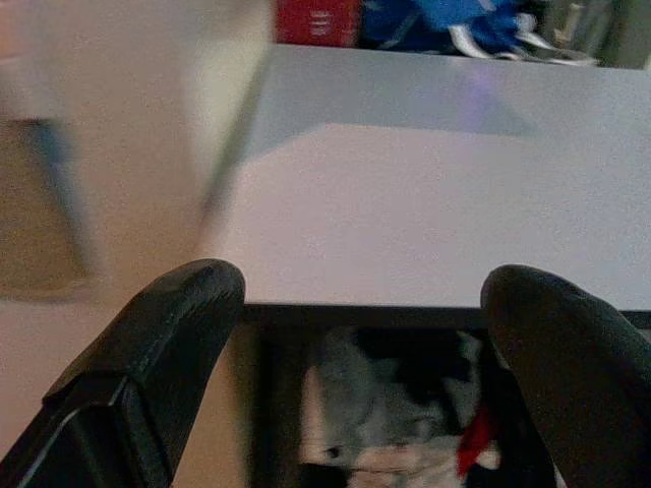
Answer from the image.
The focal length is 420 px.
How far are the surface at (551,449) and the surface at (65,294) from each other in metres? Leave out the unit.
0.392

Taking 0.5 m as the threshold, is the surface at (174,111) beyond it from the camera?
no

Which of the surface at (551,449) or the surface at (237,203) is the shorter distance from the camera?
surface at (551,449)

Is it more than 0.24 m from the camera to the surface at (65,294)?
yes

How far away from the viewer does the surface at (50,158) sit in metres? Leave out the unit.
0.277

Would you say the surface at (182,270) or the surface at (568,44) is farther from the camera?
surface at (568,44)

